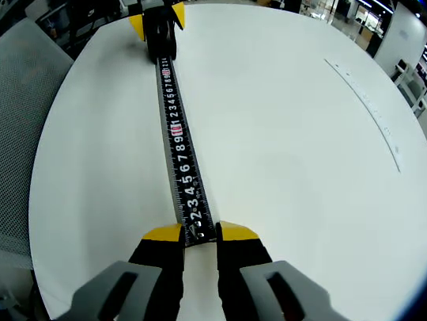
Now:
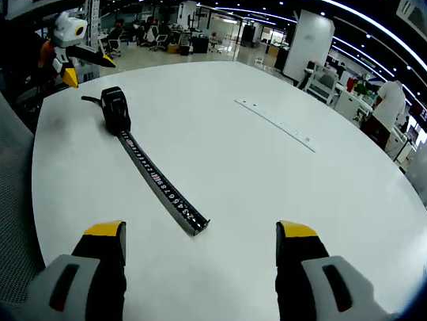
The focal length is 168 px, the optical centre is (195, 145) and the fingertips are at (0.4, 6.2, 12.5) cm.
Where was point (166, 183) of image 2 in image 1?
[187, 143]
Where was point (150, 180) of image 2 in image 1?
[165, 131]
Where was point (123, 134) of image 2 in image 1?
[163, 61]
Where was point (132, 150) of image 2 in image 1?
[163, 82]
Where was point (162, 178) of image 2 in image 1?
[185, 133]
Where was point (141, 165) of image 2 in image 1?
[164, 104]
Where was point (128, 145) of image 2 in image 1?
[161, 75]
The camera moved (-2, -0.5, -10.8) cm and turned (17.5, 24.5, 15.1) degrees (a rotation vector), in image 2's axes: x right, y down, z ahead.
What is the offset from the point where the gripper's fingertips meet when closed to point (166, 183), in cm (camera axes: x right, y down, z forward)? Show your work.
Same point in image 1: (187, 143)
Lens distortion: small
Corrected for the turn = (187, 143) rotated by (-17.5, -24.5, -15.1) degrees = (114, 213)
Disparity in x = 114 - 166 = -52 px
Pixels from centre = 114 - 195 = -81 px
Depth = (focal length × move right - pixels from centre × move ahead) / disparity = (168 × (-2) - (-81) × (-10.8)) / (-52) = (-336 - 874.8) / (-52) = -1210.8 / (-52) = 23.3 cm
Right of the camera ≈ -4.1 cm
Down from the camera ≈ 5.4 cm
Offset = (right, down, depth) - fingertips = (-4.1, 5.4, 23.3) - (0.4, 6.2, 12.5) = (-4.5, -0.8, 10.8) cm
Between the fingers? no
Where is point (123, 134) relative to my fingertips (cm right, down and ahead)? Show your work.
Same point in image 1: (163, 61)
Lens distortion: noticeable, but triangulation still works here
Corrected for the turn = (163, 61) rotated by (-17.5, -24.5, -15.1) degrees = (66, 130)
Disparity in x = 66 - 123 = -57 px
Pixels from centre = 66 - 195 = -129 px
Depth = (focal length × move right - pixels from centre × move ahead) / disparity = (168 × (-2) - (-129) × (-10.8)) / (-57) = (-336 - 1393.2) / (-57) = -1729.2 / (-57) = 30.3 cm
Right of the camera ≈ -13.9 cm
Down from the camera ≈ -2.2 cm
Offset = (right, down, depth) - fingertips = (-13.9, -2.2, 30.3) - (0.4, 6.2, 12.5) = (-14.3, -8.4, 17.8) cm
Between the fingers? no
